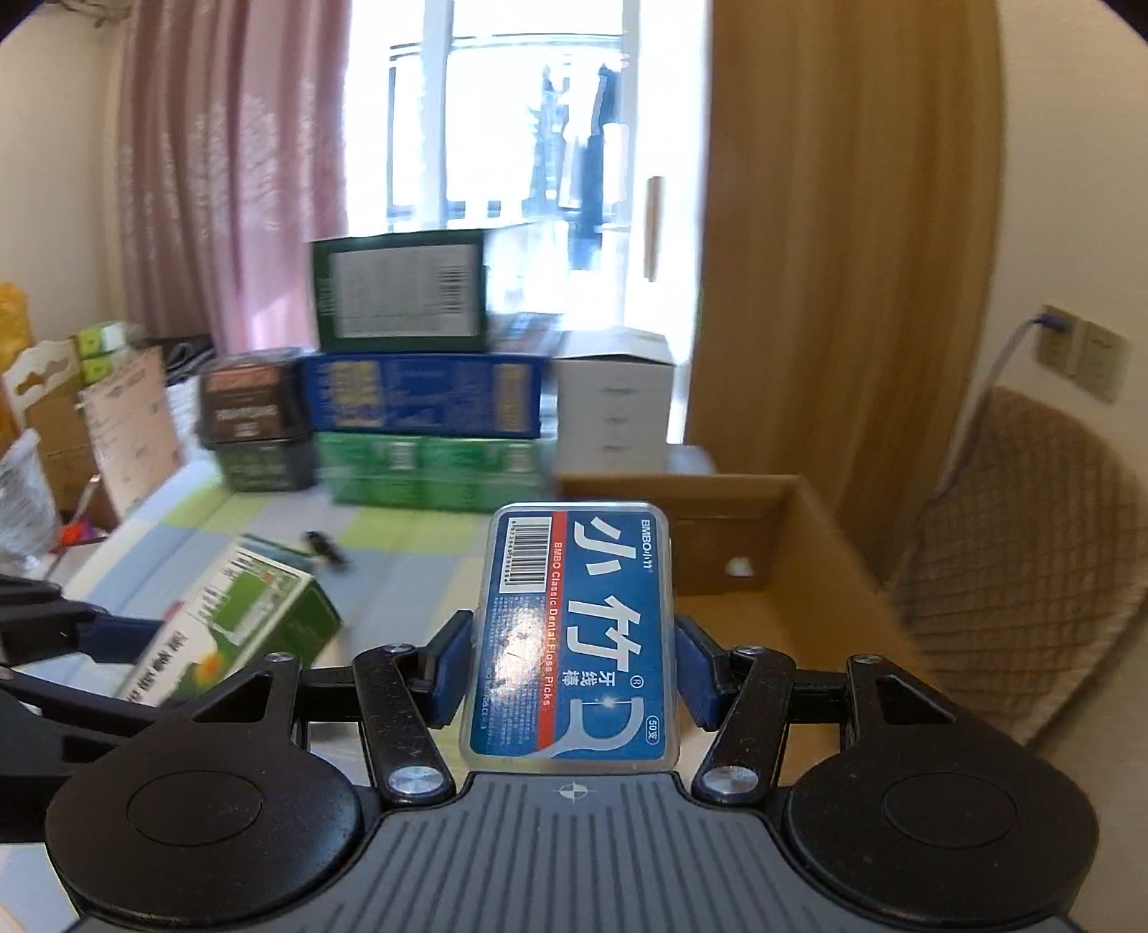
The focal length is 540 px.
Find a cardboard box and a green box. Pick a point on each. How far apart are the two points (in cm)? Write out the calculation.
Cardboard box: at (615, 374), depth ≈ 54.0 cm
Green box: at (252, 603), depth ≈ 17.7 cm
Gap in the image plane ≈ 23.5 cm
Depth gap = 54.0 − 17.7 = 36.3 cm
Straight-line distance = √(gap in the image plane² + depth gap²) = √(23.5² + 36.3²) = 43.2 cm
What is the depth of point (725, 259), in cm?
63.8
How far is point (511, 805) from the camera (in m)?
0.053
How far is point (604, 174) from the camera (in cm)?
179.4
